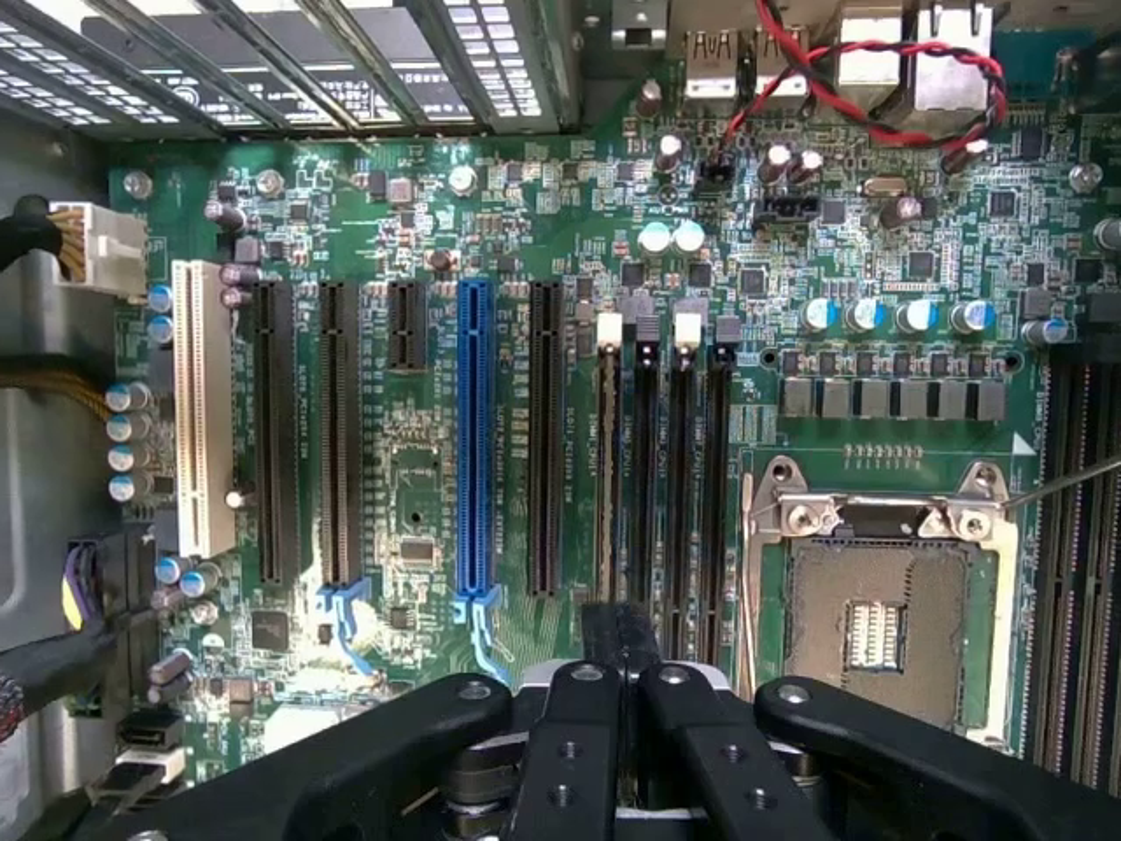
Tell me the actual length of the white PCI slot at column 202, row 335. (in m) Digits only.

0.084

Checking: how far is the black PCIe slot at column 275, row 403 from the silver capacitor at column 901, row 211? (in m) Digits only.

0.179

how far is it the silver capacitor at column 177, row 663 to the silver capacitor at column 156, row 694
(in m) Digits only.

0.010

